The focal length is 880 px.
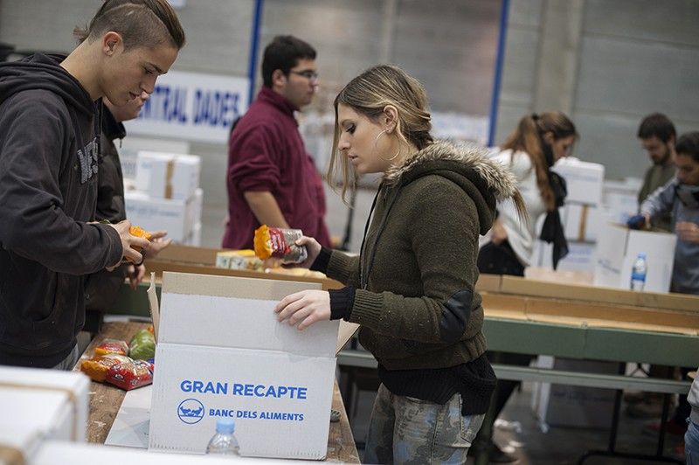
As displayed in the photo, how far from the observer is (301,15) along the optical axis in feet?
26.8

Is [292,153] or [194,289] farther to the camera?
[292,153]

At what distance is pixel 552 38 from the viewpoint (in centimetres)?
794

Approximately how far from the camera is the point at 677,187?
168 inches

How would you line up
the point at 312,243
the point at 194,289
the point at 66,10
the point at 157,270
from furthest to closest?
the point at 66,10 → the point at 157,270 → the point at 312,243 → the point at 194,289

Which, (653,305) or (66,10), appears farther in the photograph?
(66,10)

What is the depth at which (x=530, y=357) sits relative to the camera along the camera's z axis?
4.05 meters

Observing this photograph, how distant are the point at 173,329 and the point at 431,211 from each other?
56 centimetres

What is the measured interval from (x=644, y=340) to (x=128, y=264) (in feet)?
6.19

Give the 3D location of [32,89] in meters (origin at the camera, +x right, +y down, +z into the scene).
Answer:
(-0.60, -0.27, 1.66)

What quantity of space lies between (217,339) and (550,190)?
285 cm

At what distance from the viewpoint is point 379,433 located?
2.02 meters

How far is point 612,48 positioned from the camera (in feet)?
26.3

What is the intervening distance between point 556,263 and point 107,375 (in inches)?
115

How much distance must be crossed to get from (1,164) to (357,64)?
7.19 meters

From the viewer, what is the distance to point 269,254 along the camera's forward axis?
2.20m

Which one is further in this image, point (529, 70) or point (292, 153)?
point (529, 70)

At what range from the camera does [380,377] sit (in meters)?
1.99

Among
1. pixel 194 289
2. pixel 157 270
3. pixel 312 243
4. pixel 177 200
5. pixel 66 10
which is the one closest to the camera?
pixel 194 289

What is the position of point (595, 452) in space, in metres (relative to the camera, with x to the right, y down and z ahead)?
(1.14, 1.01, 4.04)

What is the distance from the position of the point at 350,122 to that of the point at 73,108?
0.59 m

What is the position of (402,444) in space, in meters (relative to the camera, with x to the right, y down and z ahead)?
(0.11, 0.46, 1.89)

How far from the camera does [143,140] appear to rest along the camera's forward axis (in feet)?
21.4
